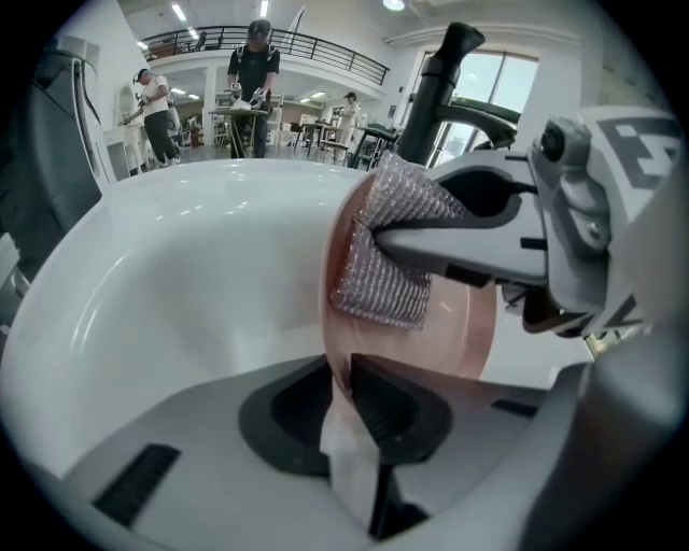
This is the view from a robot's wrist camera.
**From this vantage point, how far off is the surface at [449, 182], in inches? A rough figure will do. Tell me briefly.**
It's about 3 inches away.

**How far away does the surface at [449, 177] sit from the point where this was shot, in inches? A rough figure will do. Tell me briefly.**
3 inches.

